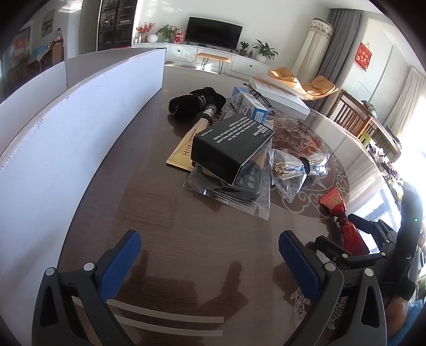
Query: Please tell me the depth of the black box at (x=230, y=145) as seen from the camera. Roughly is fine.
Result: 158 mm
Query: Camera-wise, the blue-and-white carton at (x=249, y=105) or the gold tube at (x=186, y=149), which is closer?
Result: the gold tube
Query: From this vantage point, how far off is pixel (x=234, y=229)? Roughly is fine.
Result: 155 mm
